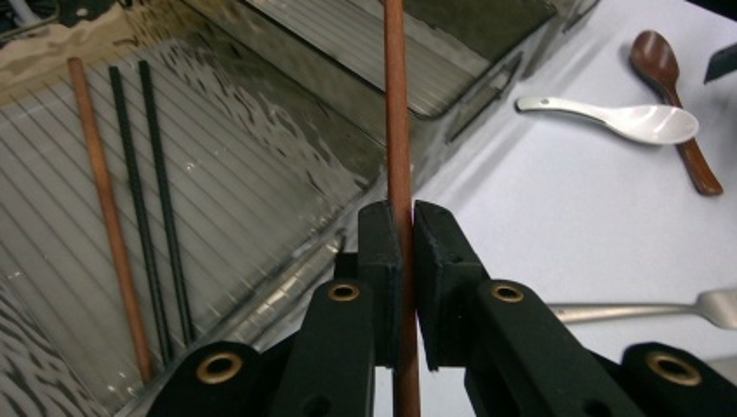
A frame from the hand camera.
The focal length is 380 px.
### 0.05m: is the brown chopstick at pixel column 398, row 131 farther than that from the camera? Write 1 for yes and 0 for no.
1

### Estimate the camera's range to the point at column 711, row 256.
0.252m from the camera.

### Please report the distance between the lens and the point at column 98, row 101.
0.254m from the camera.

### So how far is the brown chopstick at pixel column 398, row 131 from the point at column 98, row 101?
Straight line: 0.247m.

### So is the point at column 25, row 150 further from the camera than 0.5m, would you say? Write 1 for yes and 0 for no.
0

